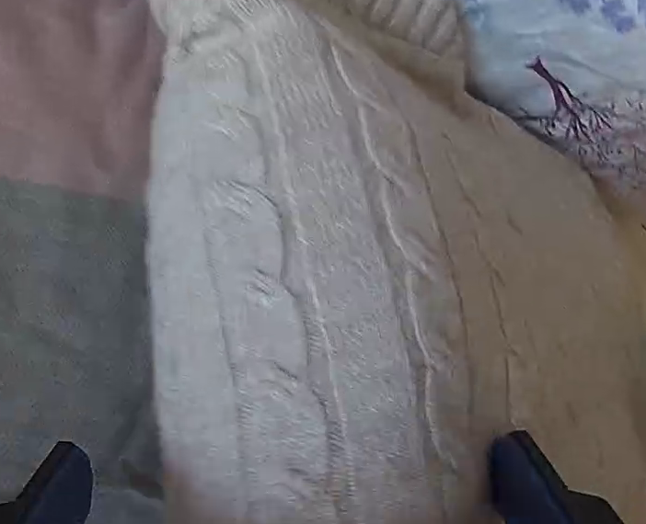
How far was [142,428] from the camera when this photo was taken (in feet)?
0.40

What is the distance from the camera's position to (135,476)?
0.12 meters

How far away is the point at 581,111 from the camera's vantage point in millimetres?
233

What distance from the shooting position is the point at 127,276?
127mm

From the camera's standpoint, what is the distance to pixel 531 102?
231mm

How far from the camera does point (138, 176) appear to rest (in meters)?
0.14
